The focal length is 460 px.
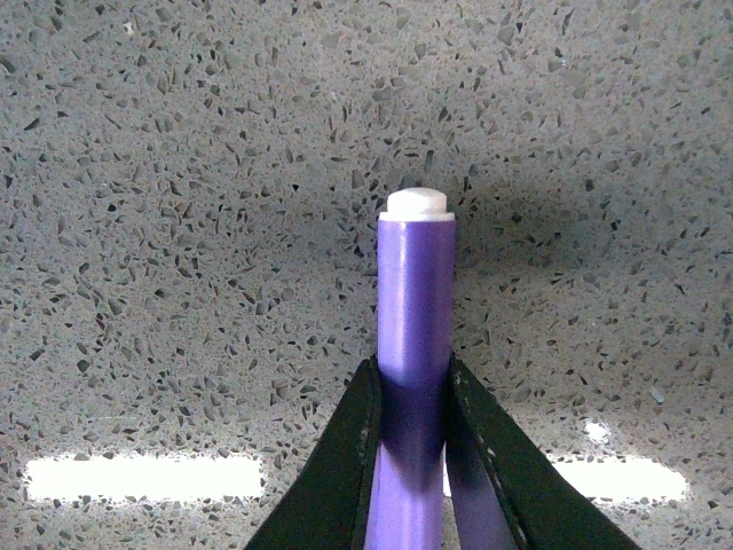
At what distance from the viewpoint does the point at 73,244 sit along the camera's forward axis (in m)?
0.101

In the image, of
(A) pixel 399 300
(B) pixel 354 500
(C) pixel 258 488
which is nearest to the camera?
(B) pixel 354 500

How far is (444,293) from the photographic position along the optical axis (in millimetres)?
90

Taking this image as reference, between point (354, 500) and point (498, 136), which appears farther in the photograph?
point (498, 136)

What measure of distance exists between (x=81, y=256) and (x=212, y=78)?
49 millimetres

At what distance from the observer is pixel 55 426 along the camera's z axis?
0.108 metres

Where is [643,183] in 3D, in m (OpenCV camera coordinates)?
(0.059, -0.021, 0.097)

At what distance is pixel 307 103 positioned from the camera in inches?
3.74

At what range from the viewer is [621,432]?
0.350 ft

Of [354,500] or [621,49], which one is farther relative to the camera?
[621,49]

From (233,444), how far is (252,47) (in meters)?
0.088

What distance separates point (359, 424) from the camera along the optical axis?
0.252 feet

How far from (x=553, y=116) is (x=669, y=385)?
2.63 inches

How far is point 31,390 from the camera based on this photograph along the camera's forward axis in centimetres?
10.6

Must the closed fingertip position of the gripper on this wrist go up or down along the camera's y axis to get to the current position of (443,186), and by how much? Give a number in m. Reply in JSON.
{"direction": "up", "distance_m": 0.042}

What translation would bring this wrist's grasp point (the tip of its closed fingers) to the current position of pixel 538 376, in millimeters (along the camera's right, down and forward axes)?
(31, 0, 3)

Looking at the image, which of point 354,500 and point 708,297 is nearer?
point 354,500

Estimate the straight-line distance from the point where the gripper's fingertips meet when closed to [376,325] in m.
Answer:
0.013

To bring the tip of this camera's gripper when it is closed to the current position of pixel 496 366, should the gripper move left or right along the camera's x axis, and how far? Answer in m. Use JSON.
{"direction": "right", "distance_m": 0.021}

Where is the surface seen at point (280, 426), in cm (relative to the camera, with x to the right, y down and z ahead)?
(-2.0, 3.4, 10.7)

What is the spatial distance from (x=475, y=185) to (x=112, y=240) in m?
0.080

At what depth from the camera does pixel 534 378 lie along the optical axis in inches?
4.10

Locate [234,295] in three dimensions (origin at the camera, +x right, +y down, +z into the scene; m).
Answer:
(-0.029, 0.003, 0.102)

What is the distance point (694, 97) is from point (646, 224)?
1.06 inches

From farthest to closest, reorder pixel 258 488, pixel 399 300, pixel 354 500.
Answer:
pixel 258 488 > pixel 399 300 > pixel 354 500

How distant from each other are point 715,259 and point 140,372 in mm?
132

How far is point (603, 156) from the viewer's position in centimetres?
9.6
